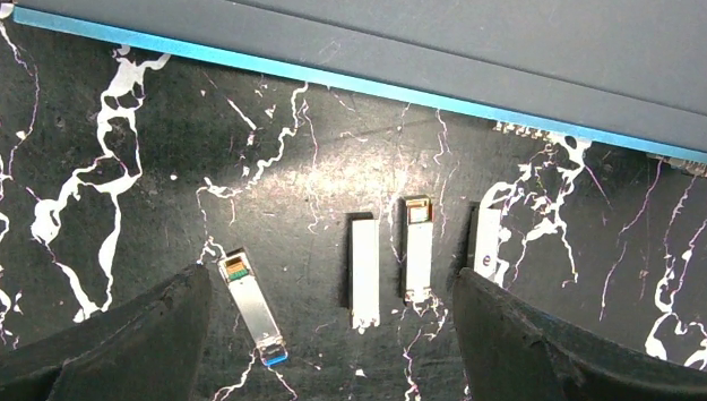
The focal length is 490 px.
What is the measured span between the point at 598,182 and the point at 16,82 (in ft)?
0.940

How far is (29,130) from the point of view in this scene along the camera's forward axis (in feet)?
0.640

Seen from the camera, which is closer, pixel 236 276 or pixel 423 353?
pixel 236 276

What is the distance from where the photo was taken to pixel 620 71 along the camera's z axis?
0.674 ft

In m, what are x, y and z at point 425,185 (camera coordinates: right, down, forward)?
(0.036, -0.008, 0.250)

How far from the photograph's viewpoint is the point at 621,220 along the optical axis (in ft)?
0.952

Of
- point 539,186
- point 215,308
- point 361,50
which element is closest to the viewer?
point 361,50

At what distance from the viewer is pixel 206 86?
207mm

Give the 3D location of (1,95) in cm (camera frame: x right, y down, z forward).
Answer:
(-13.9, -4.1, 18.8)

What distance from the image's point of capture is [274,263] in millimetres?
243

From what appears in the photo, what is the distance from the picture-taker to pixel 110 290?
226mm

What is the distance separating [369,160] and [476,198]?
0.211ft

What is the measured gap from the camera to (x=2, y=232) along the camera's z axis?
0.673 ft

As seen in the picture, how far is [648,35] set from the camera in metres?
0.203

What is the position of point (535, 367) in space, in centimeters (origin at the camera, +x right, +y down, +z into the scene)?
(3.3, 3.0, 8.9)

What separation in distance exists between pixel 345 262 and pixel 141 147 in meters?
0.112

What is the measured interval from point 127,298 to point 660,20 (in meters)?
0.263

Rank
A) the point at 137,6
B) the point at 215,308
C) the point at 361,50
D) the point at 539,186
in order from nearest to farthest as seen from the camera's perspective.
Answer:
the point at 137,6
the point at 361,50
the point at 215,308
the point at 539,186

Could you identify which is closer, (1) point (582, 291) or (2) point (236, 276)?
(2) point (236, 276)

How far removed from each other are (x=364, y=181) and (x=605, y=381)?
0.179 meters

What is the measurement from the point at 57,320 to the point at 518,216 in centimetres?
24.0

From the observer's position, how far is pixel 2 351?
8.75 inches
